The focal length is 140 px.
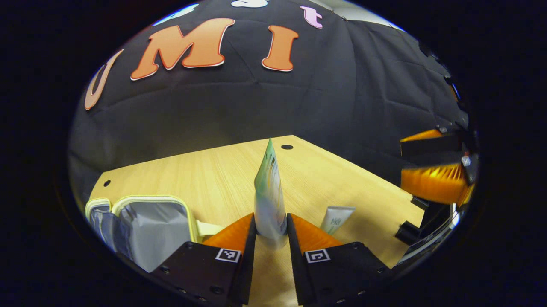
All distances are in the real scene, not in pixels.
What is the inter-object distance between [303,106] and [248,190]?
21.85 inches

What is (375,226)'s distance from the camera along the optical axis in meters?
0.20

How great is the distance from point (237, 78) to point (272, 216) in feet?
1.83

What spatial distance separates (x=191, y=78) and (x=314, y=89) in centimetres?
57.4

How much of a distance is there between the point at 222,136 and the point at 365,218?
0.62 meters

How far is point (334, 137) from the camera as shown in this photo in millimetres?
769

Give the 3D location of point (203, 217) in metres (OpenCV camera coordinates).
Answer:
(-0.153, 0.154, 0.244)

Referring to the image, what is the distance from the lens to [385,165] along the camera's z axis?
0.62 m

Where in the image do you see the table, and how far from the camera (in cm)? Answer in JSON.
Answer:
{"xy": [205, 179], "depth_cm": 38.4}

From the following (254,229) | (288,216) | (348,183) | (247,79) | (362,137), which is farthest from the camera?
(362,137)

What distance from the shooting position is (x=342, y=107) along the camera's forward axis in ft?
2.18

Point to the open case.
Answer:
(145, 226)

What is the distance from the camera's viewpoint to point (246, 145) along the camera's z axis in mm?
634

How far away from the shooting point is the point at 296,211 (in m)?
0.27

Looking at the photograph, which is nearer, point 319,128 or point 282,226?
point 282,226

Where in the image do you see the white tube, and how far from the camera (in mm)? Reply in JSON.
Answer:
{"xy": [336, 218], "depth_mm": 142}

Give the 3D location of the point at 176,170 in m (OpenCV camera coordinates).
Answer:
(-0.360, 0.062, 0.414)

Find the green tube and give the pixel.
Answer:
(269, 192)

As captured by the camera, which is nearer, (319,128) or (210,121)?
(210,121)

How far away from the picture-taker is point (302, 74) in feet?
1.77

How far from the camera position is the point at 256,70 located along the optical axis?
46.7cm
